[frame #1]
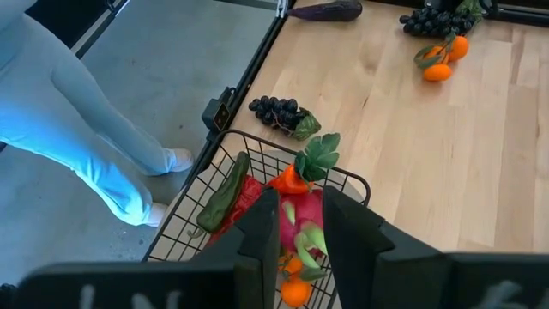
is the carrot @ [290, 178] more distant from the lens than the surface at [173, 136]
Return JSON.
{"result": false}

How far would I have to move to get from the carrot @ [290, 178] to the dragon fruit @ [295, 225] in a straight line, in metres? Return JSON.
{"result_m": 0.06}

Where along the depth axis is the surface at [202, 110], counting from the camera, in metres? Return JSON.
{"result_m": 1.65}

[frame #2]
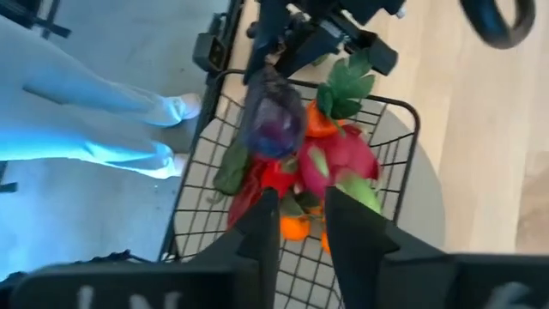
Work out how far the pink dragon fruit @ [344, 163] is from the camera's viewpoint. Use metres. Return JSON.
{"result_m": 0.29}

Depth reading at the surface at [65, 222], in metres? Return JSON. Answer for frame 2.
{"result_m": 1.37}

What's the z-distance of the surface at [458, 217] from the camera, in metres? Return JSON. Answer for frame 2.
{"result_m": 0.35}

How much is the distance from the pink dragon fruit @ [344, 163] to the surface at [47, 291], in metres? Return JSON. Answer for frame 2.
{"result_m": 0.27}

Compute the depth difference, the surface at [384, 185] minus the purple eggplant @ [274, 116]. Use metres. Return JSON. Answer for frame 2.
{"result_m": 0.23}

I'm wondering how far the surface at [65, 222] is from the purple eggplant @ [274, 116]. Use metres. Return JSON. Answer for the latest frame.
{"result_m": 1.65}

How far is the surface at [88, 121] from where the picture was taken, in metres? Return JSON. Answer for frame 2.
{"result_m": 1.00}

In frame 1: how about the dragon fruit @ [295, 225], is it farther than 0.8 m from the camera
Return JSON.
{"result": false}

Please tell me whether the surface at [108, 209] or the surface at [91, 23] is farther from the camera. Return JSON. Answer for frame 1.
{"result": "surface at [91, 23]"}

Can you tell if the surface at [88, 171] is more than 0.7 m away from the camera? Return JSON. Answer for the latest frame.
{"result": true}

